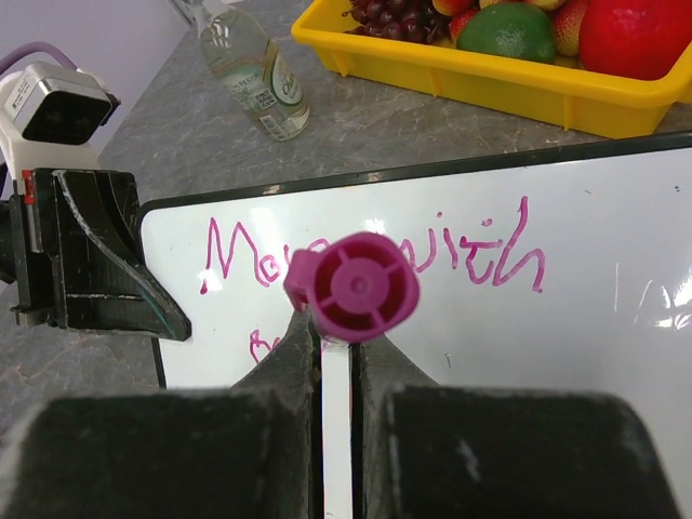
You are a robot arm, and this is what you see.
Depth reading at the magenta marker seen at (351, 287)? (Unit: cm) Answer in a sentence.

That's 7.3 centimetres.

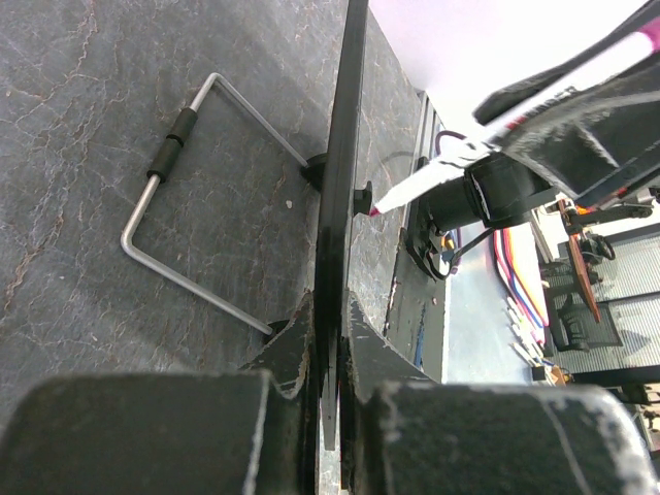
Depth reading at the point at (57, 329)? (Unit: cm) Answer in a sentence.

That's 16.1 centimetres.

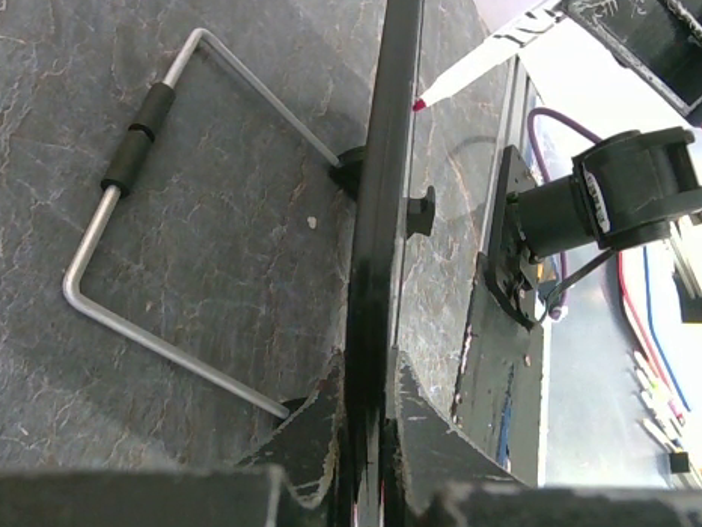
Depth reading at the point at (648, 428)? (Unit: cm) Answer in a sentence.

That's 73.0 centimetres.

